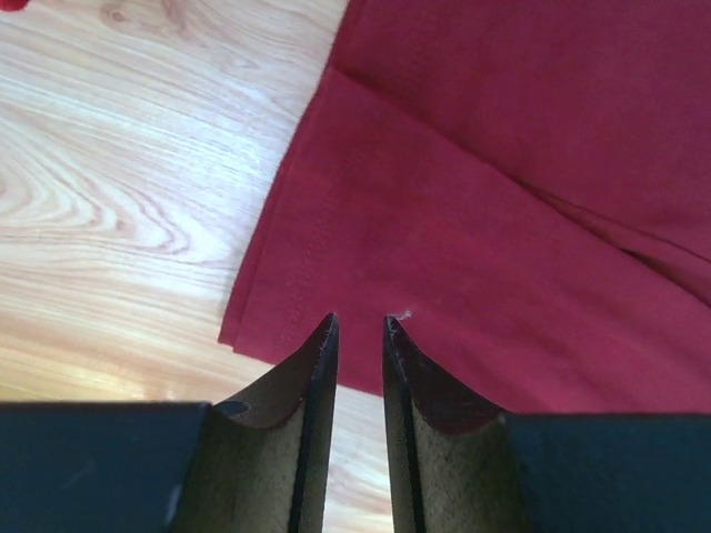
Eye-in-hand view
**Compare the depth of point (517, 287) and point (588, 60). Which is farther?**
point (517, 287)

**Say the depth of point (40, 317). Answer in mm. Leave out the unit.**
188

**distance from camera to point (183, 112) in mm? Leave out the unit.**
154

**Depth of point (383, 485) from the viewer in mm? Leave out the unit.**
235

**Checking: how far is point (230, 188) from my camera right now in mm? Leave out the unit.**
166

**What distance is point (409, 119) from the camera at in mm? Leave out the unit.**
155

